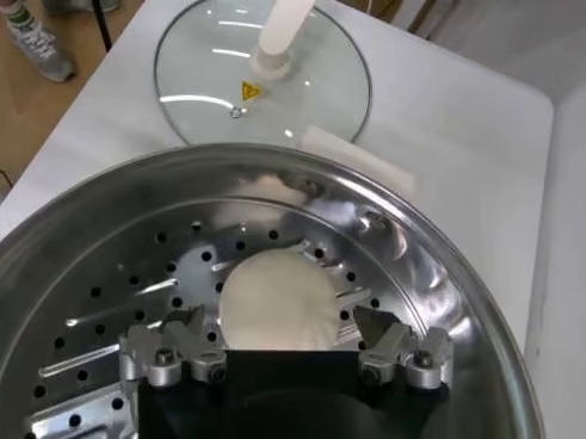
1. Which one's nearer, point (68, 255) or point (56, 116)?
point (68, 255)
2. distance camera the cream baozi
[centimetres] Roughly is fine. Write numbers in words.
twenty-two centimetres
3. Guess how far point (269, 32) is from the lens. [centimetres] Roughly is fine. Write numbers in words.
forty-five centimetres
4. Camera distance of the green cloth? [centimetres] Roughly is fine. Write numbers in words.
no green cloth visible
